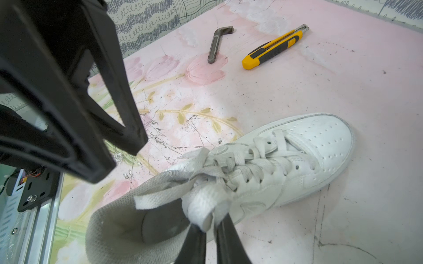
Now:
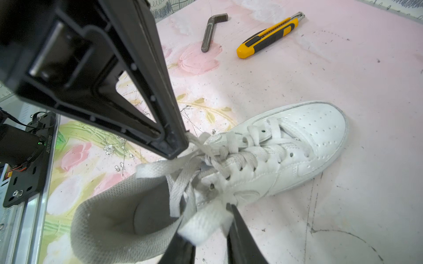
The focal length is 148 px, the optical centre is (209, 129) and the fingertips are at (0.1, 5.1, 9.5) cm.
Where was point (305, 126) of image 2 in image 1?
[310, 138]
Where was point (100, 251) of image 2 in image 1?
[113, 258]
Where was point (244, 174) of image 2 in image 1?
[251, 186]
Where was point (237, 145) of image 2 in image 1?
[244, 156]
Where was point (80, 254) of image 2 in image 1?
[94, 261]
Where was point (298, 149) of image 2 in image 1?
[303, 162]
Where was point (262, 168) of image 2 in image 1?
[267, 180]
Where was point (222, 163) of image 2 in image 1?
[229, 175]
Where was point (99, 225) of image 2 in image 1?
[111, 232]
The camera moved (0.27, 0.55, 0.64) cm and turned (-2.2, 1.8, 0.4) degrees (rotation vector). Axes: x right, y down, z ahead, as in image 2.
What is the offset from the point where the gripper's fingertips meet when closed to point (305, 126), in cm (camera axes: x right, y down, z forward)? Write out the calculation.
In image 1: (310, 138)
Lens distortion: small
Corrected for the turn = (310, 138) rotated by (2.2, -1.8, -0.4) degrees = (303, 132)
Disparity in y = 132 − 126 = 6 px, too small to triangulate
Depth by eye ≈ 15.6 cm
Right of the camera = (x − centre x) × depth ÷ focal length = (305 − 209) × 15.6 ÷ 148 = 10.1 cm
Down from the camera = (y − centre y) × depth ÷ focal length = (126 − 129) × 15.6 ÷ 148 = -0.3 cm
Offset = (right, down, depth) − fingertips = (10.1, -0.3, 15.6) − (0.1, 5.1, 9.5) = (10.0, -5.4, 6.1) cm
Between the fingers? no
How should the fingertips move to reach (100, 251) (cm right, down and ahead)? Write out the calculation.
In image 1: (113, 258)
Lens distortion: small
Corrected for the turn = (113, 258) rotated by (2.2, -1.8, -0.4) degrees = (110, 251)
Disparity in x = 110 − 100 = 10 px
Pixels from centre = 110 − 209 = -99 px
Depth = (focal length × move right − pixels from centre × move ahead) ÷ disparity = (148 × 0.27 − (-99) × 0.64) ÷ 10 = (39.96 − (-63.36)) ÷ 10 = 103.32 ÷ 10 = 10.3 cm
Right of the camera ≈ -7.6 cm
Down from the camera ≈ 8.0 cm
Offset = (right, down, depth) − fingertips = (-7.6, 8.0, 10.3) − (0.1, 5.1, 9.5) = (-7.7, 2.9, 0.8) cm
Between the fingers? no
